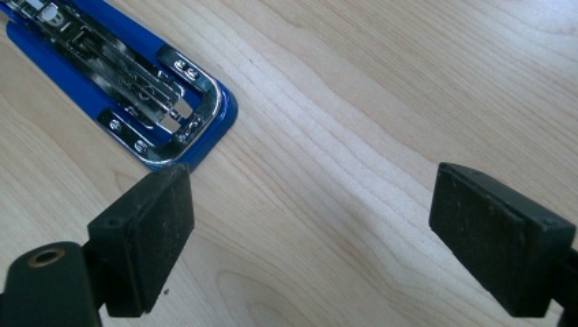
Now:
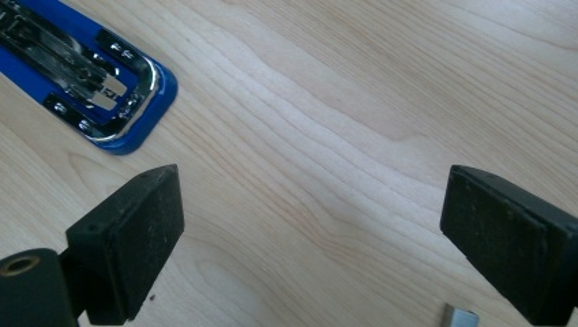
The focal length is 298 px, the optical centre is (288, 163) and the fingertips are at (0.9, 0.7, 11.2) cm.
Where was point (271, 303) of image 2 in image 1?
out of view
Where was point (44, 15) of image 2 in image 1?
[107, 26]
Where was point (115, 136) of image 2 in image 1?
[171, 161]
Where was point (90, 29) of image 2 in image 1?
[152, 43]
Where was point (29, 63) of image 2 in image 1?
[87, 75]
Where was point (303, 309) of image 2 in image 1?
out of view
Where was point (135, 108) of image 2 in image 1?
[196, 131]
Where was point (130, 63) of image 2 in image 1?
[194, 82]
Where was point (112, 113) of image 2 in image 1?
[171, 136]
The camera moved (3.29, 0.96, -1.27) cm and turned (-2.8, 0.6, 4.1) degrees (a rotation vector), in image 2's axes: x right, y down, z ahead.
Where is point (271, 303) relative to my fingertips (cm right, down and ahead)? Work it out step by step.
Same point in image 1: out of view, so can't triangulate
Depth ~ 15.5 cm
Right of the camera = (x - centre x) * depth / focal length = (271 - 288) * 15.5 / 298 = -0.9 cm
Down from the camera = (y - centre y) * depth / focal length = (303 - 163) * 15.5 / 298 = 7.3 cm
Offset = (right, down, depth) - fingertips = (-0.9, 7.3, 15.5) - (0.9, 0.7, 11.2) = (-1.8, 6.6, 4.3) cm
Between the fingers? no
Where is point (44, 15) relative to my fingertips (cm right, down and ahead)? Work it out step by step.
Same point in image 1: (107, 26)
Lens distortion: small
Corrected for the turn = (107, 26) rotated by (2.8, -0.6, -4.1) degrees = (88, 21)
Disparity in x = 88 - 44 = 44 px
Pixels from centre = 88 - 288 = -200 px
Depth = (focal length * move right - pixels from centre * move ahead) / disparity = (298 * 3.29 - (-200) * (-1.27)) / 44 = (980.42 - 254) / 44 = 726.42 / 44 = 16.5 cm
Right of the camera ~ -13.7 cm
Down from the camera ~ -8.3 cm
Offset = (right, down, depth) - fingertips = (-13.7, -8.3, 16.5) - (0.9, 0.7, 11.2) = (-14.6, -9.0, 5.3) cm
Between the fingers? no
